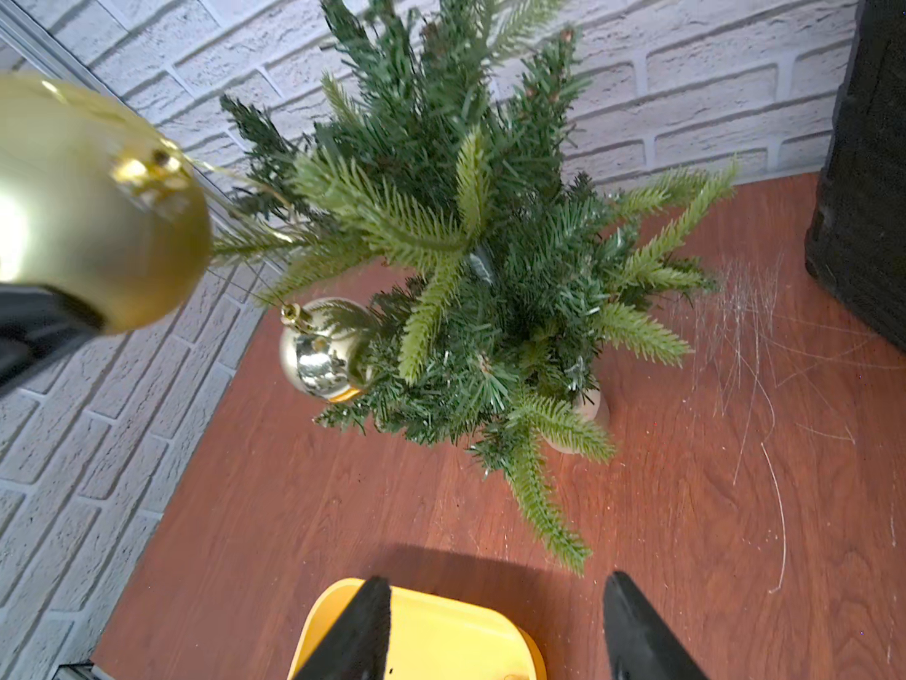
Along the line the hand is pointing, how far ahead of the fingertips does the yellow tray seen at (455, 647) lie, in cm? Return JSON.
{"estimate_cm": 18.4}

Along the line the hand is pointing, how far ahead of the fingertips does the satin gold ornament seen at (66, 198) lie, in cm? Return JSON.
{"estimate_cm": 3.4}

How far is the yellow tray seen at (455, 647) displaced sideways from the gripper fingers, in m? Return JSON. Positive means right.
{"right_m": -0.045}

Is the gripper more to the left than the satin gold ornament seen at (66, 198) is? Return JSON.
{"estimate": false}

